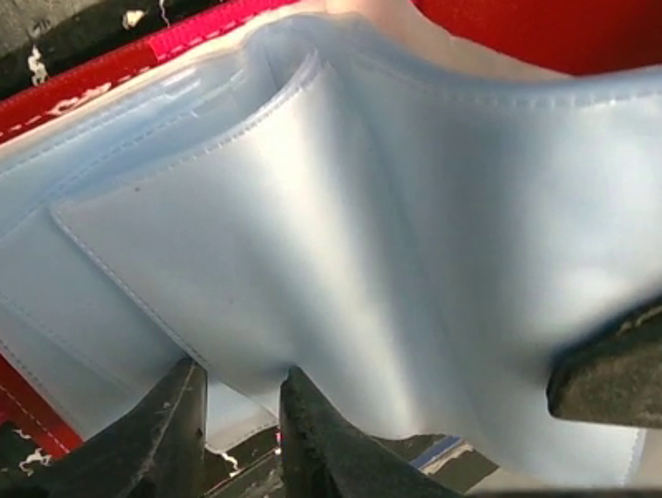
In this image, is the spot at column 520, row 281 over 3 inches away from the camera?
yes
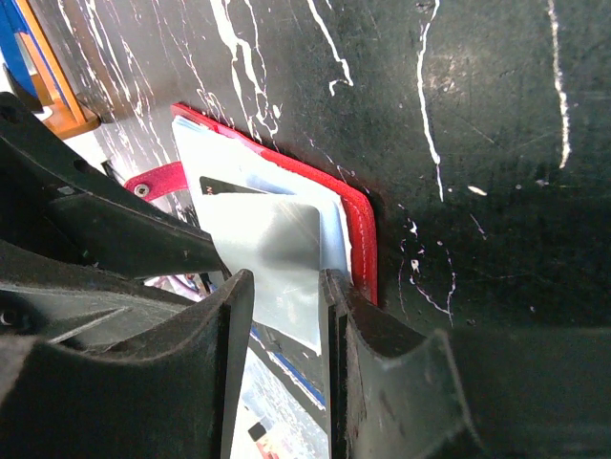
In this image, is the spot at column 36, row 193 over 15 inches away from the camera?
no
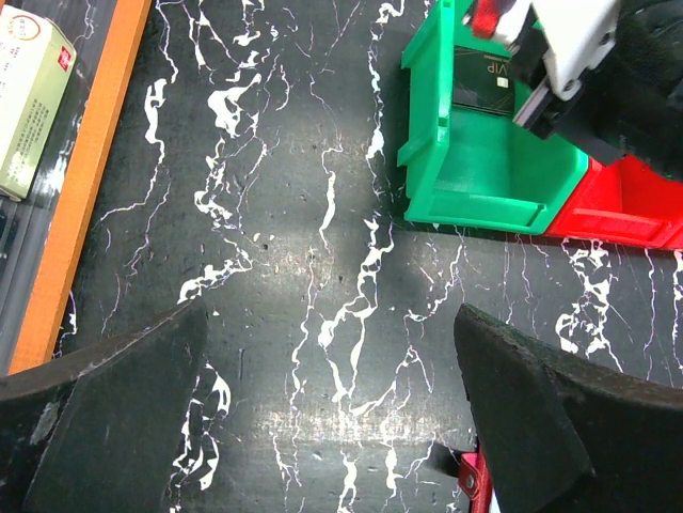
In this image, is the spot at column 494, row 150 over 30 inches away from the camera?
no
